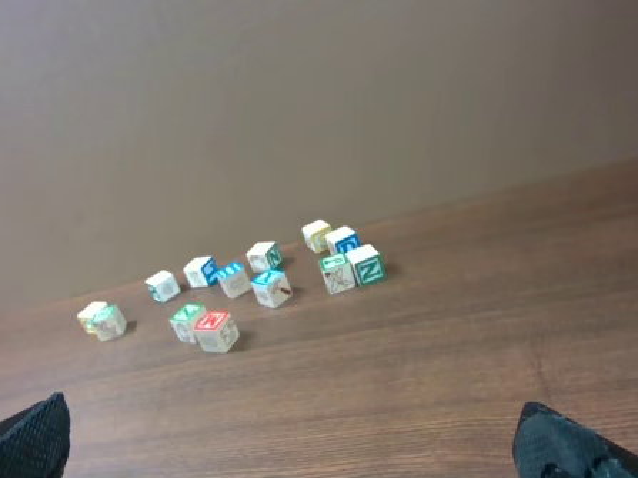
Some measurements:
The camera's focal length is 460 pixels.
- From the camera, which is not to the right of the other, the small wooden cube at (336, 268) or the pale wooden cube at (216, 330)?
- The pale wooden cube.
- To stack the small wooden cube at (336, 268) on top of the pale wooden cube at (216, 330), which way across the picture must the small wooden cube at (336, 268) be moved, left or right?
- Left.
